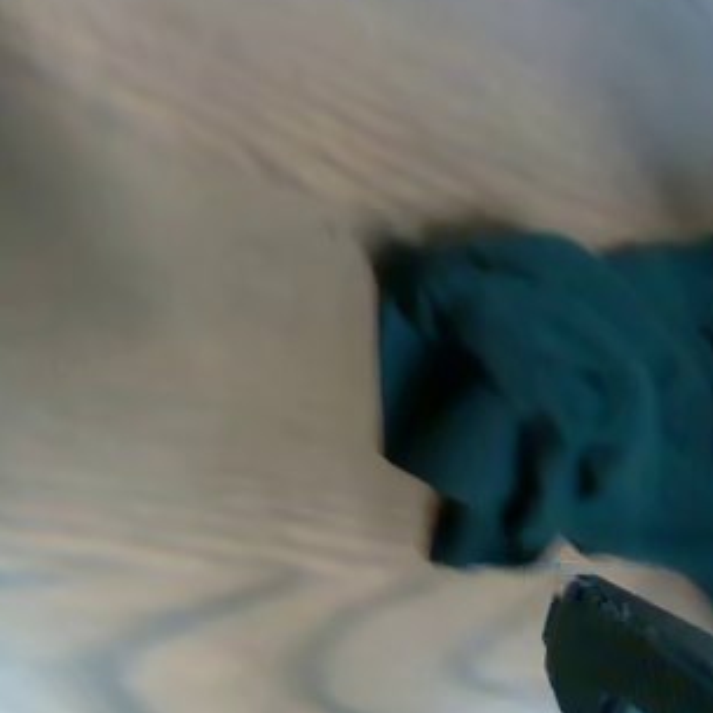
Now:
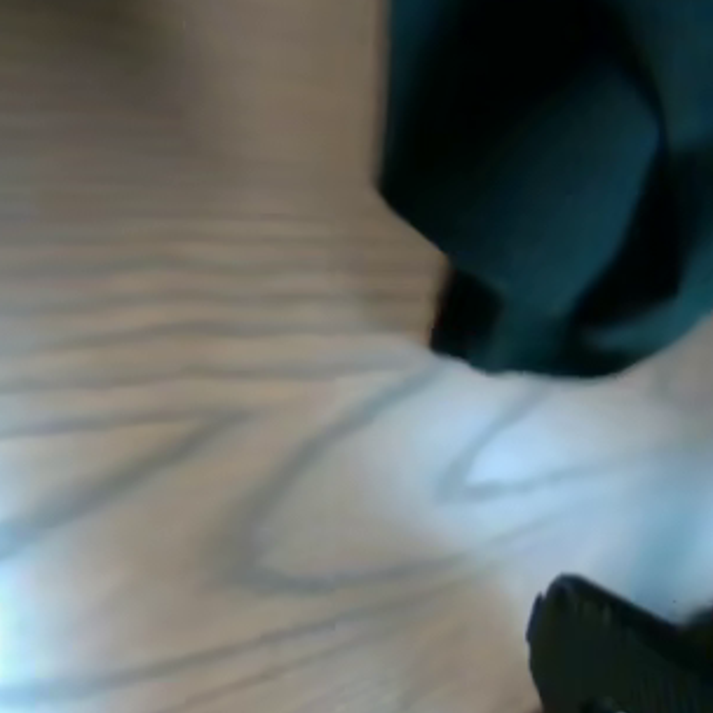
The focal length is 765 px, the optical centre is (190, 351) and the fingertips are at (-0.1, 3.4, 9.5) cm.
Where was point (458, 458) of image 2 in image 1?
[465, 653]
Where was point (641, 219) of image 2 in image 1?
[524, 465]
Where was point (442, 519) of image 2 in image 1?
[460, 700]
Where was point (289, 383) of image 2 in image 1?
[337, 562]
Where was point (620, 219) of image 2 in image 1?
[511, 464]
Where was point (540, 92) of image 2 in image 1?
[459, 400]
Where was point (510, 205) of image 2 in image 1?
[449, 454]
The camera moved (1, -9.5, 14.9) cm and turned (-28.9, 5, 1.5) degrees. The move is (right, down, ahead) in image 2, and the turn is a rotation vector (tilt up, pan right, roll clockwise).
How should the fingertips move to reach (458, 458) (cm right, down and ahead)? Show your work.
Match in image 1: (465, 653)
Lens distortion: small
With the camera's turn undone = (465, 653) rotated by (28.9, -5, -1.5) degrees = (379, 244)
Disparity in y = 244 - 458 = -214 px
Pixels from centre = 244 - 351 = -107 px
Depth = (focal length * move down - pixels from centre * move ahead) / disparity = (765 * (-9.5) - (-107) * 14.9) / (-214) = (-7267.5 - (-1594.3)) / (-214) = -5673.2 / (-214) = 26.5 cm
Right of the camera = (x - centre x) * depth / focal length = (458 - 190) * 26.5 / 765 = 9.3 cm
Down from the camera = (y - centre y) * depth / focal length = (458 - 351) * 26.5 / 765 = 3.7 cm
From the fingertips = (right, down, depth) - fingertips = (9.3, 3.7, 26.5) - (-0.1, 3.4, 9.5) = (9.4, 0.3, 17.0) cm
Is that point where the fingertips would close? no
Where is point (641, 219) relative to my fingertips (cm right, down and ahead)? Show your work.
Match in image 1: (524, 465)
Lens distortion: small
With the camera's turn undone = (524, 465) rotated by (28.9, -5, -1.5) degrees = (460, 60)
Disparity in x = 460 - 641 = -181 px
Pixels from centre = 460 - 190 = 270 px
Depth = (focal length * move right - pixels from centre * move ahead) / disparity = (765 * 1 - 270 * 14.9) / (-181) = (765 - 4023) / (-181) = -3258 / (-181) = 18.0 cm
Right of the camera = (x - centre x) * depth / focal length = (641 - 190) * 18.0 / 765 = 10.6 cm
Down from the camera = (y - centre y) * depth / focal length = (219 - 351) * 18.0 / 765 = -3.1 cm
From the fingertips = (right, down, depth) - fingertips = (10.6, -3.1, 18.0) - (-0.1, 3.4, 9.5) = (10.7, -6.5, 8.5) cm
Is that point where the fingertips would close? no
